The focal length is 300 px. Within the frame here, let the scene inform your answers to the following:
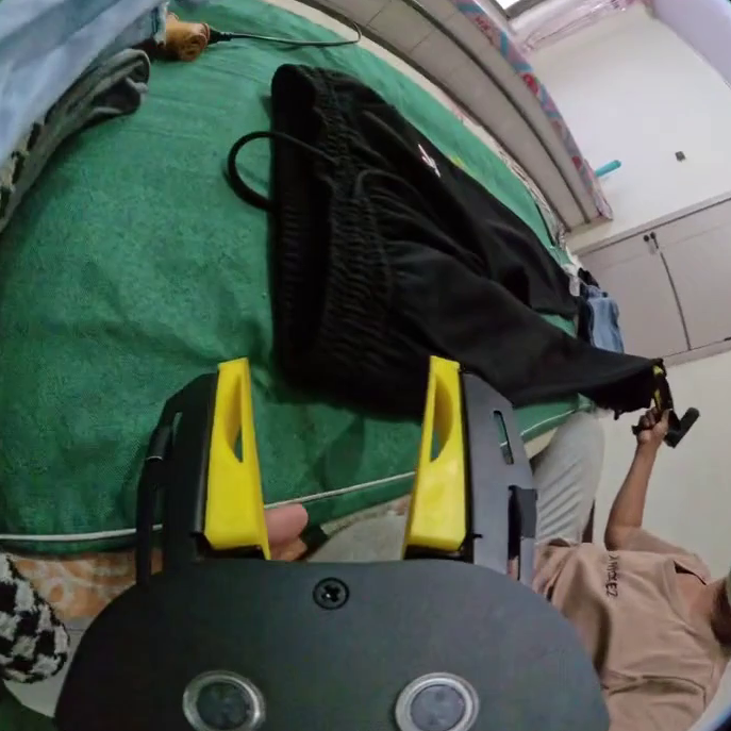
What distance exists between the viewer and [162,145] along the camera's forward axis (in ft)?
0.559

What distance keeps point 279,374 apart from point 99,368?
12.0cm

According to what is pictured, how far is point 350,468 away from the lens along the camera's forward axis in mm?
228

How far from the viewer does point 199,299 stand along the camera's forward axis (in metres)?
0.179

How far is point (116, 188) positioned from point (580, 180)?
9.520 ft

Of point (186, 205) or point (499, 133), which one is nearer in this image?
point (186, 205)

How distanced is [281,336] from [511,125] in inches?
81.80

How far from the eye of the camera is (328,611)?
4.4cm

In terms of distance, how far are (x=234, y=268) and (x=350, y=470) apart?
0.179 metres

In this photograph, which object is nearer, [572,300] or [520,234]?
[520,234]

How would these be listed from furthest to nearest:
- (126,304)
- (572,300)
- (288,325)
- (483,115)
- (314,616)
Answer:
(483,115) > (572,300) > (288,325) > (126,304) > (314,616)

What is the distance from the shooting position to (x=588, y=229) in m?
2.375

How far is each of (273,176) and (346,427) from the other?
23.5 centimetres

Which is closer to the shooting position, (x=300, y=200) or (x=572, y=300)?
(x=300, y=200)

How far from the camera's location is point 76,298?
0.406 ft

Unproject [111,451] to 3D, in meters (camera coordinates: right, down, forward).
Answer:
(-0.142, 0.049, 0.125)

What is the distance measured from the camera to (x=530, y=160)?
1649 millimetres

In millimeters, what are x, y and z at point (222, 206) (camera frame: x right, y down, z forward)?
(-111, -127, 201)

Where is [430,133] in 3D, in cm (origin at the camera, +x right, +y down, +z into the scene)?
(14.7, -48.8, 51.7)

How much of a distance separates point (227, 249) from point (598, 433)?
0.841 metres

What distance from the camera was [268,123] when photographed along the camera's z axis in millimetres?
242

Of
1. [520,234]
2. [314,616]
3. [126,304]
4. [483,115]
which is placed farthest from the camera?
[483,115]

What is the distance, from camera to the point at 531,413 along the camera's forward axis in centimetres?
47.7
